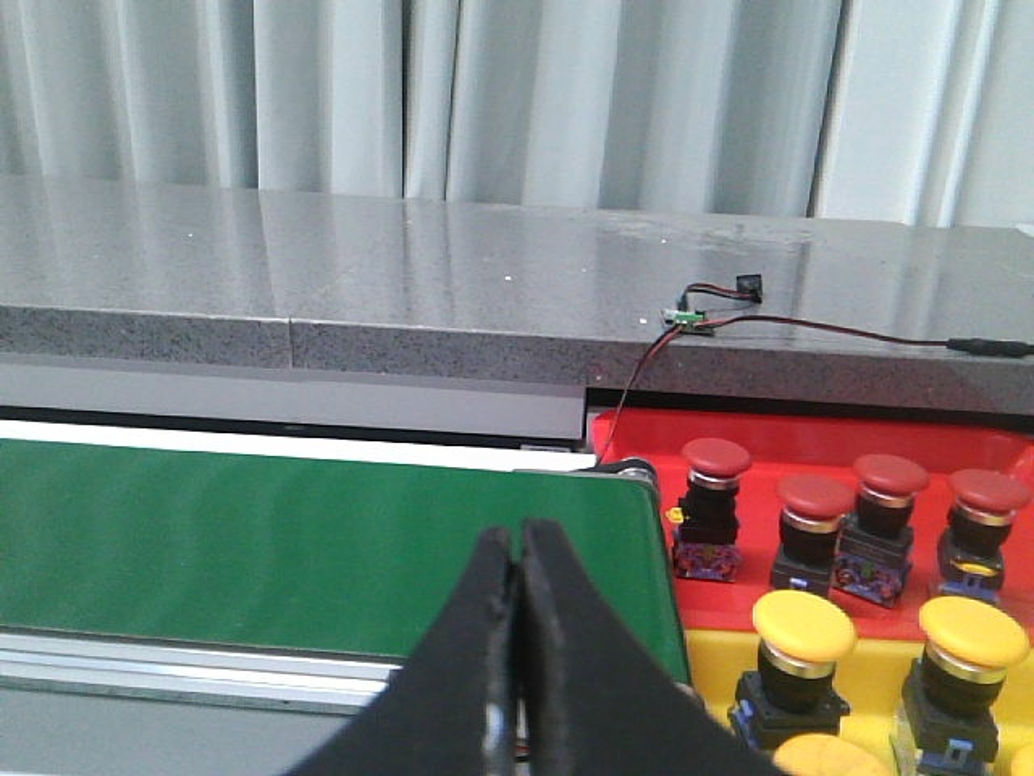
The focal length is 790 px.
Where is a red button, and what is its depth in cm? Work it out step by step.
Location: (722, 459)
Edge pixels: (687, 458), (750, 458)
Span in the image = 750 − 687 = 63 px
Real span ≈ 3.4 cm
Distance from the camera = focal length × real span / span in the image = 790 × 3.4 / 63 = 42.6 cm
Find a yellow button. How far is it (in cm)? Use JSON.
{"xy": [798, 623], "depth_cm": 30.6}
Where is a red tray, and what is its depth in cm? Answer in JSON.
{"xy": [819, 445], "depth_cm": 59.3}
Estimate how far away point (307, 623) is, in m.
0.309
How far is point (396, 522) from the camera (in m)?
0.376
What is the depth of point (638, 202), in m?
1.149
